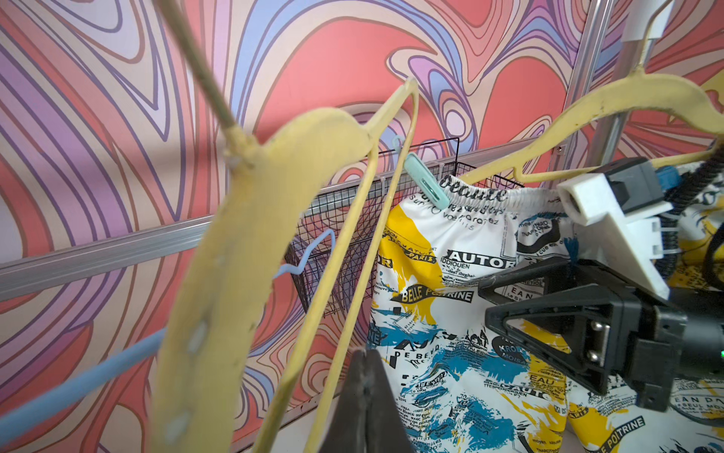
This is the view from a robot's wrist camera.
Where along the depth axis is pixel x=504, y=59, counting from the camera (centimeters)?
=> 53.4cm
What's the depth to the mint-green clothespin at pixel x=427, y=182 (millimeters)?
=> 243mm
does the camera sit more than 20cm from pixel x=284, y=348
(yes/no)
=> yes
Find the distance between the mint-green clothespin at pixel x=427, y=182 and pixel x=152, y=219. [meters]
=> 0.367m
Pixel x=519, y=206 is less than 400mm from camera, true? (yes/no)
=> yes
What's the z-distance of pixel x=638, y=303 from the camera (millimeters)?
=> 160mm
